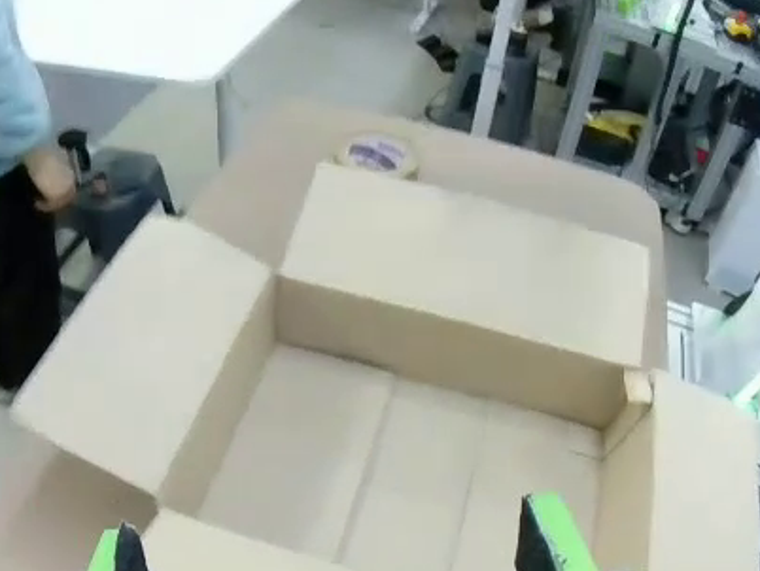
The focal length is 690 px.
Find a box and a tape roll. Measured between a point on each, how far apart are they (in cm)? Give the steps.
Box: at (337, 420), depth ≈ 63.3 cm
Tape roll: at (371, 152), depth ≈ 85.8 cm
Offset across the image ≈ 31.9 cm
Depth offset = 85.8 − 63.3 = 22.5 cm
Straight-line distance = √(offset across the image² + depth offset²) = √(31.9² + 22.5²) = 39.0 cm
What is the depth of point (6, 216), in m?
1.147
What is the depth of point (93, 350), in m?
0.509
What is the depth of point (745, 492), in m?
0.471
